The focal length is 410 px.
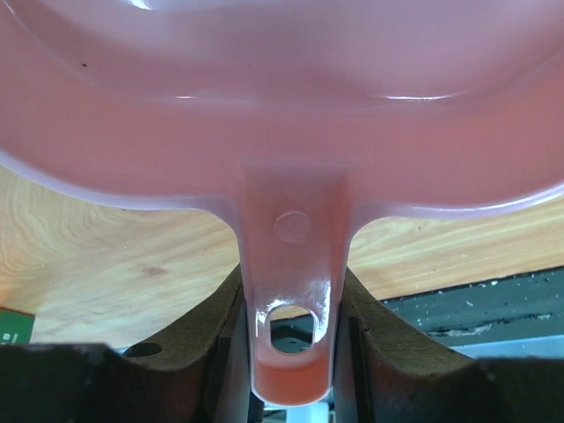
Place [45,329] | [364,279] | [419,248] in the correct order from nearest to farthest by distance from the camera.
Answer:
[419,248]
[364,279]
[45,329]

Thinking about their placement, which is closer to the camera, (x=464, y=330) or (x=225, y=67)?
(x=225, y=67)

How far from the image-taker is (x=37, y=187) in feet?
0.590

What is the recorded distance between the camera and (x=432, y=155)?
3.76 inches

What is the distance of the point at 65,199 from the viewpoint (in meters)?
0.188

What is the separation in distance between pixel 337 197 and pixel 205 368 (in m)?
0.046

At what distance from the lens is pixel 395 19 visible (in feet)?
0.300

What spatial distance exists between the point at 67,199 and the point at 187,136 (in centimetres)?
11.4

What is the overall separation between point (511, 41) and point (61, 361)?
103 mm

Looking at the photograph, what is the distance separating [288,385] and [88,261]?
6.98 inches

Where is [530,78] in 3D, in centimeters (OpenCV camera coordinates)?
(5.6, -3.0, 9.2)

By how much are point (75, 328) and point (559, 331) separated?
0.419 meters

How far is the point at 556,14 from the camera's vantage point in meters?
0.085

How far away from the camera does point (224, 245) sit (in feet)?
0.714

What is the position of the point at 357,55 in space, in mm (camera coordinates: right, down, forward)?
(18, -37, 98)

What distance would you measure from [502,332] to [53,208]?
299mm

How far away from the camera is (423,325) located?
0.997 ft

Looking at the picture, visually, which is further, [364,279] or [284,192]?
[364,279]

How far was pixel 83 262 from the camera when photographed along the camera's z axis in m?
0.252

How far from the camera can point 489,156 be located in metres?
0.090

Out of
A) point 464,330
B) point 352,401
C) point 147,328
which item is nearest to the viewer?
point 352,401

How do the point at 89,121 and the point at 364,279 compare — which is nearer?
the point at 89,121

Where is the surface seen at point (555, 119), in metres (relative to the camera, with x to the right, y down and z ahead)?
(0.057, -0.019, 0.084)
